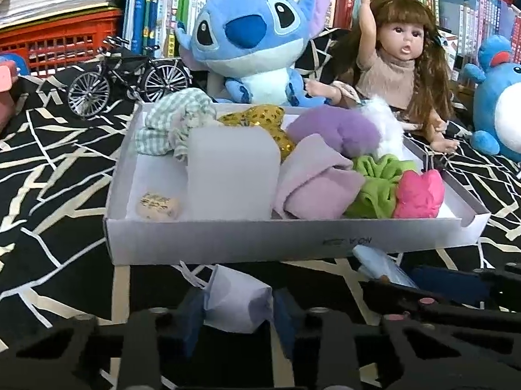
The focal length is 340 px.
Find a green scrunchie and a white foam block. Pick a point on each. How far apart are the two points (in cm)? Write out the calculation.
Green scrunchie: pixel (376, 198), depth ≈ 23.5 cm
White foam block: pixel (233, 165), depth ≈ 22.1 cm
Gap across the image ≈ 10.5 cm
Depth gap = 23.5 − 22.1 = 1.4 cm
Distance = √(gap across the image² + depth gap²) = √(10.5² + 1.4²) = 10.6 cm
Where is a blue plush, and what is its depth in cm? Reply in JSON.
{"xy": [249, 35], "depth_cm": 35.5}
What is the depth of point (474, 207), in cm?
26.1
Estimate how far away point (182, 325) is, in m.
0.10
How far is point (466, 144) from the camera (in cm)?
50.3
